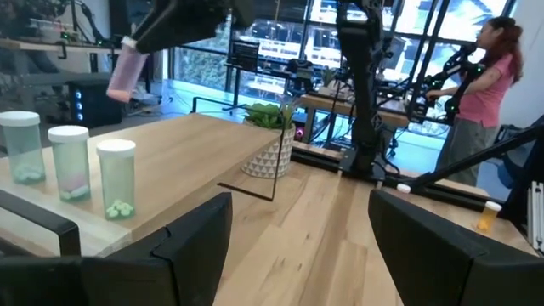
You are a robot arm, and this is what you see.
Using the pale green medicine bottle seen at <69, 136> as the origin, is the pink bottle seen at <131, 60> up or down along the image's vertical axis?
up

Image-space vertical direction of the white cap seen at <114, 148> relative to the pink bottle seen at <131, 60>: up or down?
down

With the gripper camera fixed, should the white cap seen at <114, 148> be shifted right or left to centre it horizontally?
right

